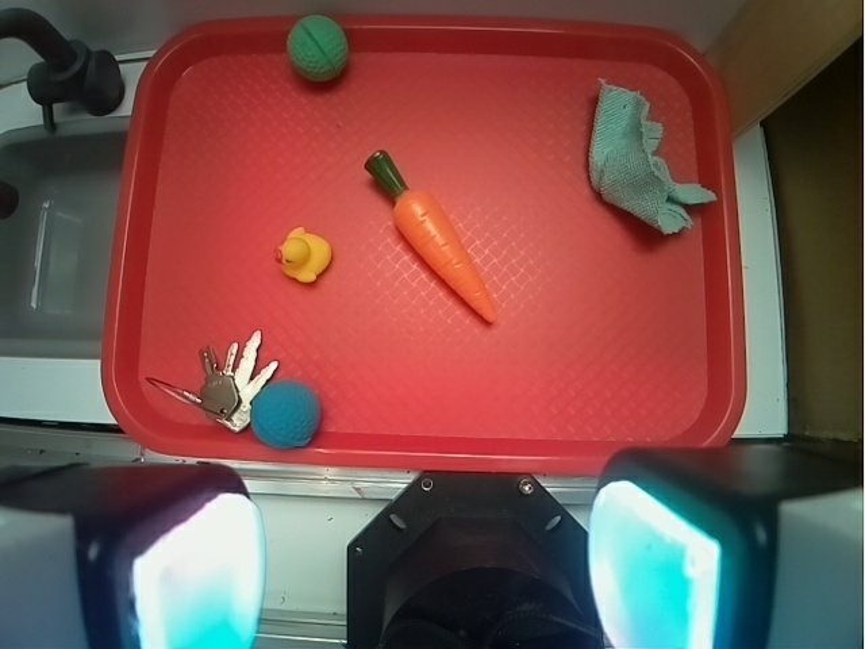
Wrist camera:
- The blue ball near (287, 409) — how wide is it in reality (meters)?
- Approximately 0.039 meters
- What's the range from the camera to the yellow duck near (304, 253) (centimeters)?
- Approximately 27.7 centimeters
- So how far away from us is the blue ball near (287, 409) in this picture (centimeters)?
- Approximately 25.5 centimeters
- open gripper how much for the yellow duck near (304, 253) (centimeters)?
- Approximately 3.0 centimeters
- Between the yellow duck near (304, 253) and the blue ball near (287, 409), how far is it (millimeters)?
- Approximately 96 millimeters
